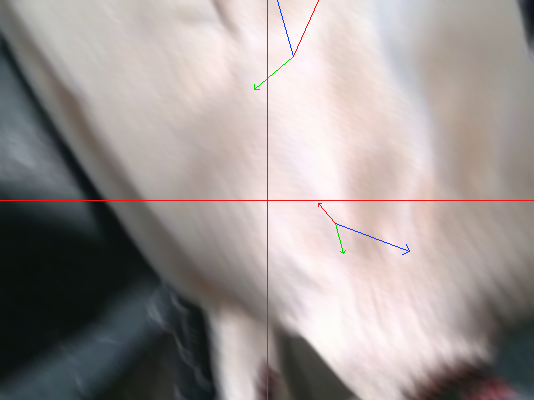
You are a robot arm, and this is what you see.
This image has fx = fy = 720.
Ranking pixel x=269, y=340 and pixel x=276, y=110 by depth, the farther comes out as pixel x=269, y=340.
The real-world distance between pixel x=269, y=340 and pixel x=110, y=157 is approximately 6.0 cm.
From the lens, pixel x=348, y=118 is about 14.8 cm away.
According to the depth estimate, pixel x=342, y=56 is 14.5 cm from the camera.
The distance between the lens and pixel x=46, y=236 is 13.7 cm.
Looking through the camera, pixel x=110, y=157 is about 13.0 cm away.
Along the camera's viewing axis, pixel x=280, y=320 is 15.5 cm out.
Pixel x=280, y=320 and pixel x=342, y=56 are 5.7 cm apart.
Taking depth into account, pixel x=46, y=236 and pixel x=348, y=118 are 6.5 cm apart.
